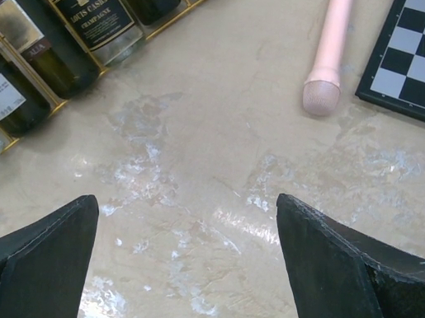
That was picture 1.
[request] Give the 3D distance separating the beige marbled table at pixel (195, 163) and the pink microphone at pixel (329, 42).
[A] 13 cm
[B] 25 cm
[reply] B
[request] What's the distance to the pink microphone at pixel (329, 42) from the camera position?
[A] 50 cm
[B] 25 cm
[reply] A
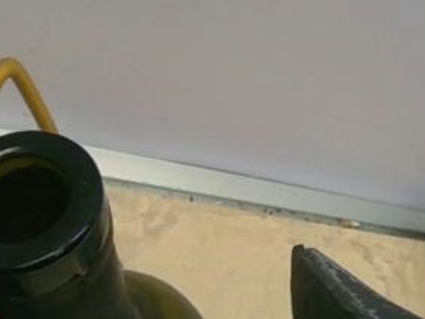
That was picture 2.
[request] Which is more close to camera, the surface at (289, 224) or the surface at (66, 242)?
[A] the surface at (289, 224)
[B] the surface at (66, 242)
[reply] B
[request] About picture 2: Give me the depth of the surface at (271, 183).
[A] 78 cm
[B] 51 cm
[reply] B
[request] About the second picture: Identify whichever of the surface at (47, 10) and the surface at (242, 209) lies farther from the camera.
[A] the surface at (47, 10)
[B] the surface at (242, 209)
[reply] B
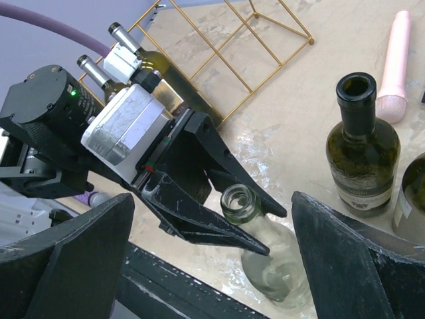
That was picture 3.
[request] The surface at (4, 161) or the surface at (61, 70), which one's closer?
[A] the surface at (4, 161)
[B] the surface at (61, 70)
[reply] B
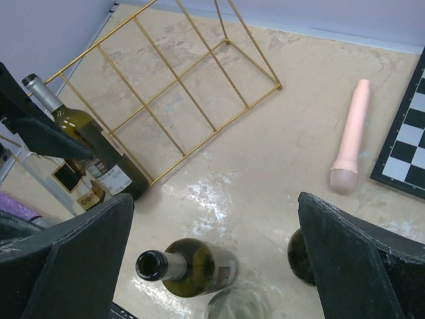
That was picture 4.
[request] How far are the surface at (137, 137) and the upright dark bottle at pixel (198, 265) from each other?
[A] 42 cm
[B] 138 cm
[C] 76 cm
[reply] A
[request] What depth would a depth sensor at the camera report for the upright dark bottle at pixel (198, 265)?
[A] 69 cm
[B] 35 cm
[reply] B
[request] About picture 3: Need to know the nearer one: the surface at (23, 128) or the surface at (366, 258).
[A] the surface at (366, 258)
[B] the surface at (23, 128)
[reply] A
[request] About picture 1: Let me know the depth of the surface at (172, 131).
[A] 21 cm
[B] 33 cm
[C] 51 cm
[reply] C
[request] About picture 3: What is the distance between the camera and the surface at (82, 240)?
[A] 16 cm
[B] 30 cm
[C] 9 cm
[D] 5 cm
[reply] C
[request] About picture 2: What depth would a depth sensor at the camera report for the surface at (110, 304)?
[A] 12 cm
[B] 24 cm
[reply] A
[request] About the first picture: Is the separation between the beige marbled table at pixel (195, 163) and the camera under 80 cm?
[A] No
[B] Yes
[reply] B
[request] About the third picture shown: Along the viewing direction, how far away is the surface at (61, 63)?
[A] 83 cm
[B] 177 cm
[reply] A
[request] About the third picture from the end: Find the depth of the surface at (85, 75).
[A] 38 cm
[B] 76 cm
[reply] A
